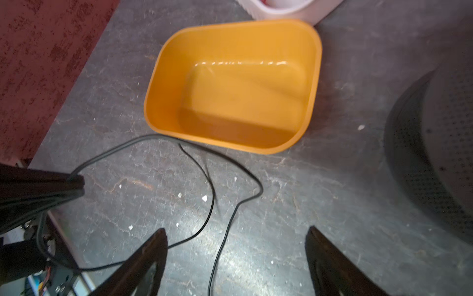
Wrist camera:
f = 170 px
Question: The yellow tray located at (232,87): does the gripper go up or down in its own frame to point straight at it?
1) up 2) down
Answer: 1

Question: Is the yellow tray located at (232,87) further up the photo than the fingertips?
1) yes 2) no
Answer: 1

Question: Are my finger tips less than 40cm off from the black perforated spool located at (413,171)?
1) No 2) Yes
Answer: 2

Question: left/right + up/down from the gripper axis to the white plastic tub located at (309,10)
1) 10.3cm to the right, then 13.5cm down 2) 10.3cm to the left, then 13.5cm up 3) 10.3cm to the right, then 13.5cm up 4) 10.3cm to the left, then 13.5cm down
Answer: 3

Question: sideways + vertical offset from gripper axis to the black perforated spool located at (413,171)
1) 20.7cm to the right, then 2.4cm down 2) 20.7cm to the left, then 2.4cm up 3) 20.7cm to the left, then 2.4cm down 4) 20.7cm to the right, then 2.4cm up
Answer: 1

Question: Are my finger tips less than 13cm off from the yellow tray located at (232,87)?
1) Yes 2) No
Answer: 2

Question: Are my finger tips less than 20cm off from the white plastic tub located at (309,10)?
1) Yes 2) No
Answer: 2

